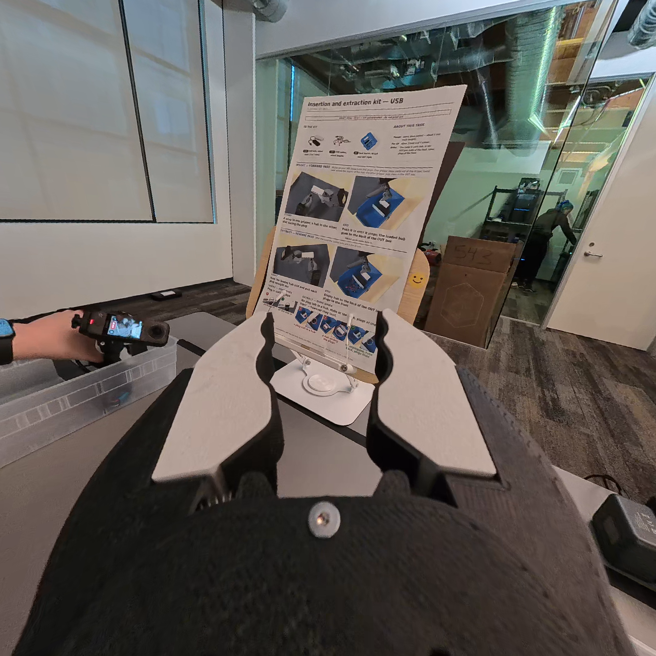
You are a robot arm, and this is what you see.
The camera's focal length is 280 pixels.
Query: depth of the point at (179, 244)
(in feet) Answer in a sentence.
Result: It's about 10.0 ft away.
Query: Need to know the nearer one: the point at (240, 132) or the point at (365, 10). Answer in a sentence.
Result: The closer one is the point at (365, 10).
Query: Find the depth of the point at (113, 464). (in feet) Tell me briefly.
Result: Estimated at 0.2 ft.
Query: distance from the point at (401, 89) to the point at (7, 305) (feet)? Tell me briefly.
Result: Just about 16.7 ft.
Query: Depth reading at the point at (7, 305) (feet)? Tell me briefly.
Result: Depth: 6.8 ft.
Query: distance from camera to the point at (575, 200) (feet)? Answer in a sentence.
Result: I'd estimate 11.8 ft.
